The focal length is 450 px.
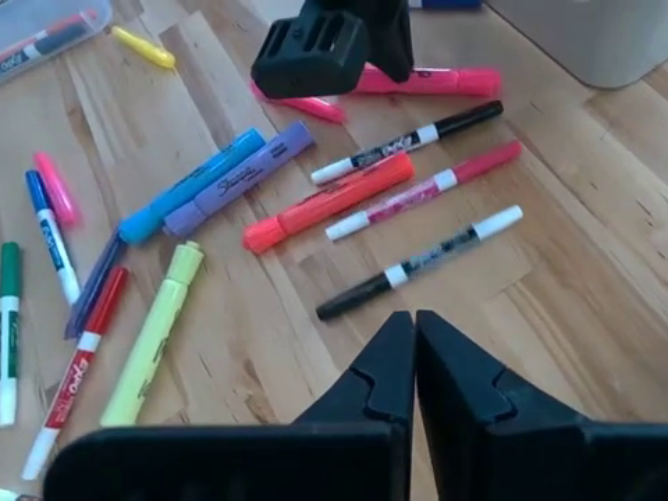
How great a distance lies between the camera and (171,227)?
0.316 m

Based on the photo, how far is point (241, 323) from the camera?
291 millimetres

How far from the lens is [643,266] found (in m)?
0.235

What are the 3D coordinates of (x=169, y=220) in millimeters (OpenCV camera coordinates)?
(-111, -20, 318)

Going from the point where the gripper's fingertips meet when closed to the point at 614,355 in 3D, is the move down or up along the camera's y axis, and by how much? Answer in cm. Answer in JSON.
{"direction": "down", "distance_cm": 3.7}

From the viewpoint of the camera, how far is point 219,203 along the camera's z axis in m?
0.317

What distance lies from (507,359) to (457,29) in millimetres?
247

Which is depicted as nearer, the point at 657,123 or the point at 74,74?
the point at 657,123

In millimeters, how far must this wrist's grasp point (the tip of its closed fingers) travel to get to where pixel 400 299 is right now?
162

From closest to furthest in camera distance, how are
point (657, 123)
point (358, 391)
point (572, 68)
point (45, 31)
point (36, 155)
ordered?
point (358, 391), point (657, 123), point (572, 68), point (36, 155), point (45, 31)

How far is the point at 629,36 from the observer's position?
23.8cm

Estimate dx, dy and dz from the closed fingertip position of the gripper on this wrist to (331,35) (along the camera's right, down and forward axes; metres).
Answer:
(-0.021, -0.121, 0.106)

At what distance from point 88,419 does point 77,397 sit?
18 mm

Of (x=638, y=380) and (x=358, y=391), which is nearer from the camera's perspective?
(x=358, y=391)

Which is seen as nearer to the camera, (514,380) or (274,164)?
(514,380)

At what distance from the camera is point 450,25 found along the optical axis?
1.109ft

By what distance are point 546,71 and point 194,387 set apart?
31.2cm

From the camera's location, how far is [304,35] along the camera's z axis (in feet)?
0.713

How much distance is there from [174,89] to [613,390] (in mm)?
387

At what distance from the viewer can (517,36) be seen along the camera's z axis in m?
0.317

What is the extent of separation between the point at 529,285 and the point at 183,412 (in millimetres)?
219

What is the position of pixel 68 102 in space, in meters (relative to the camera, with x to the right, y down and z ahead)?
(-0.235, -0.132, 0.422)

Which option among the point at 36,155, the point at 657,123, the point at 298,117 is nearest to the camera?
the point at 657,123

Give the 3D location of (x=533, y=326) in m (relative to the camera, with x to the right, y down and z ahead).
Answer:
(0.111, 0.042, 0.241)

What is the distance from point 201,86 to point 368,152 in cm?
16.8

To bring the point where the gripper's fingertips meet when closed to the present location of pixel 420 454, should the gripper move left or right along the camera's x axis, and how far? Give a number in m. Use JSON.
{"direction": "right", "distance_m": 0.026}

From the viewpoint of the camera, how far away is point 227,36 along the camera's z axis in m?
0.400
